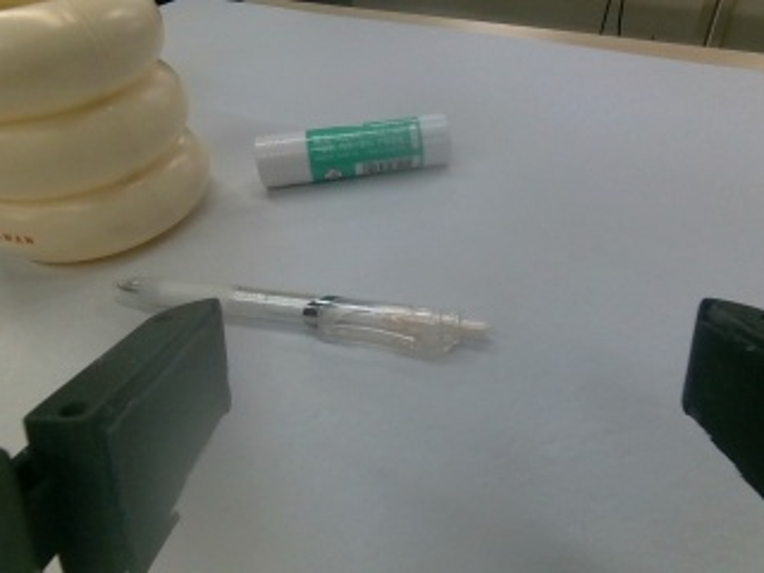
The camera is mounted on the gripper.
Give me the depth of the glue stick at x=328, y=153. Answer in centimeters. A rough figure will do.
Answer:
Somewhere near 25cm.
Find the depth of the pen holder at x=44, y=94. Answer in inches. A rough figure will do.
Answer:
The depth is 7in.
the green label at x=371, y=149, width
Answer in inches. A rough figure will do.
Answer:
The green label at x=371, y=149: about 1in.
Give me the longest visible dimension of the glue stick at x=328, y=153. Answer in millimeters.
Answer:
Looks like 95mm.
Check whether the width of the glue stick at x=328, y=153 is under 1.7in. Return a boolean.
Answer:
true
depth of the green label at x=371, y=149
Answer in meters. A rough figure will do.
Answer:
The camera is 0.25m from the green label at x=371, y=149.
